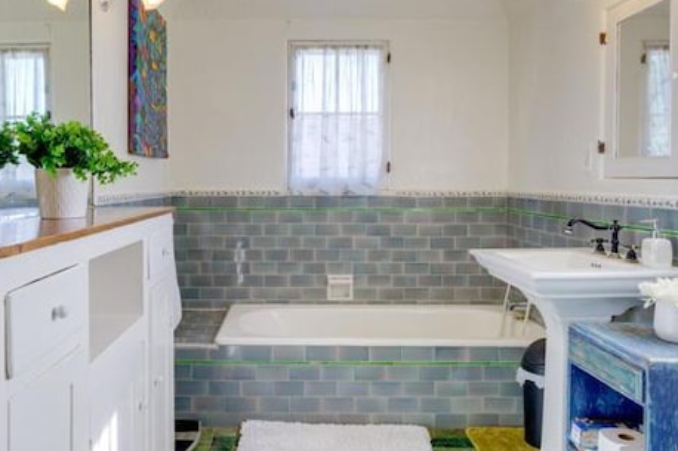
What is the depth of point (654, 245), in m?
2.268
